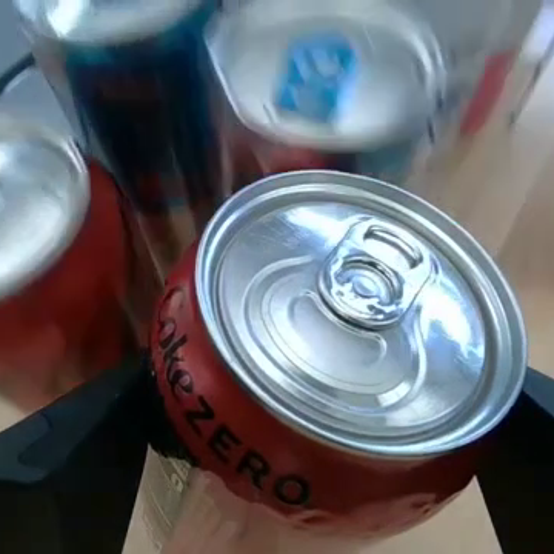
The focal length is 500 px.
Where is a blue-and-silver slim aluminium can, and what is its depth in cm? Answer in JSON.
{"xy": [120, 54], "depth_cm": 12.4}
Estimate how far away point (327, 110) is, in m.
0.107
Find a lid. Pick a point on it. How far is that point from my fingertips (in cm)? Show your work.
Where the fingertips would meet: at (289, 369), depth ~ 11.0 cm
Lid: at (359, 310), depth ~ 7.8 cm
Forward = object depth - fingertip depth = 7.8 - 11.0 = -3.2 cm
Right of the fingertips ~ 0.8 cm
Down from the fingertips ~ -1.5 cm
Straight-line distance = sqrt(forward**2 + right**2 + down**2) = sqrt((-3.2)**2 + 0.8**2 + (-1.5)**2) = 3.6 cm
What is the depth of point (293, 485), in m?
0.072
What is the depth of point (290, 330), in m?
0.076
